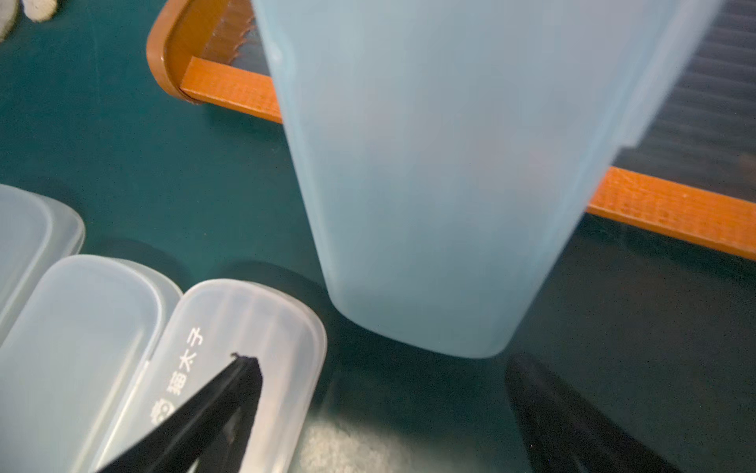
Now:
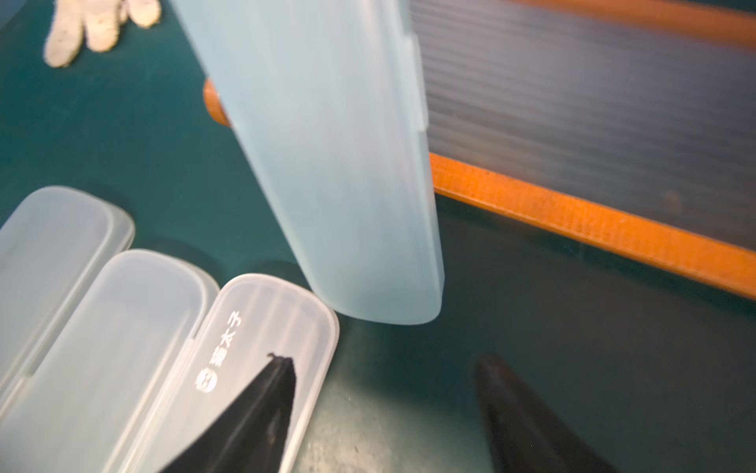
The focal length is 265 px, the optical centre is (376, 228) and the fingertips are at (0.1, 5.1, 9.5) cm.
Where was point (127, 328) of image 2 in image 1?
[71, 350]
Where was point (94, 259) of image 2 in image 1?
[32, 266]
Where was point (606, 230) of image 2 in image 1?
[663, 209]
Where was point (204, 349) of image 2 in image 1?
[161, 373]
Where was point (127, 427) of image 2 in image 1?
[72, 469]
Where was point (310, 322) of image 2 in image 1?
[289, 338]
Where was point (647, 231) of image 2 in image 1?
[718, 208]
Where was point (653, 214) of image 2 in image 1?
[724, 185]
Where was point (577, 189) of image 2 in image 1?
[626, 158]
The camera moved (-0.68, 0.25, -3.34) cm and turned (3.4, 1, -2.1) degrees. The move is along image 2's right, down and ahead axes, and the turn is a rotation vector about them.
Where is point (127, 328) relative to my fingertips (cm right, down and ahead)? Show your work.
Same point in image 1: (71, 350)
Lens distortion: small
Corrected for the turn = (71, 350) rotated by (-3.4, -1, 2.1) degrees = (46, 360)
Shift in x = 46 − 127 = -81 px
Pixels from centre = 46 − 376 = -330 px
Depth = (focal length × move right − pixels from centre × move ahead) ÷ shift = (265 × (-0.68) − (-330) × (-3.34)) ÷ (-81) = (-180.2 − 1102.2) ÷ (-81) = -1282.4 ÷ (-81) = 15.8 cm
Right of the camera ≈ -14.9 cm
Down from the camera ≈ 5.6 cm
From the fingertips = (right, down, depth) − fingertips = (-14.9, 5.6, 15.8) − (0.1, 5.1, 9.5) = (-15.0, 0.5, 6.3) cm
Between the fingers? no
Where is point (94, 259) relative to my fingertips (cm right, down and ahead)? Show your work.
Same point in image 1: (32, 266)
Lens distortion: small
Corrected for the turn = (32, 266) rotated by (-3.4, -1, 2.1) degrees = (15, 270)
Shift in x = 15 − 94 = -79 px
Pixels from centre = 15 − 376 = -361 px
Depth = (focal length × move right − pixels from centre × move ahead) ÷ shift = (265 × (-0.68) − (-361) × (-3.34)) ÷ (-79) = (-180.2 − 1205.74) ÷ (-79) = -1385.94 ÷ (-79) = 17.5 cm
Right of the camera = (x − centre x) × depth ÷ focal length = (94 − 376) × 17.5 ÷ 265 = -18.6 cm
Down from the camera = (y − centre y) × depth ÷ focal length = (259 − 228) × 17.5 ÷ 265 = 2.0 cm
From the fingertips = (right, down, depth) − fingertips = (-18.6, 2.0, 17.5) − (0.1, 5.1, 9.5) = (-18.7, -3.1, 8.0) cm
Between the fingers? no
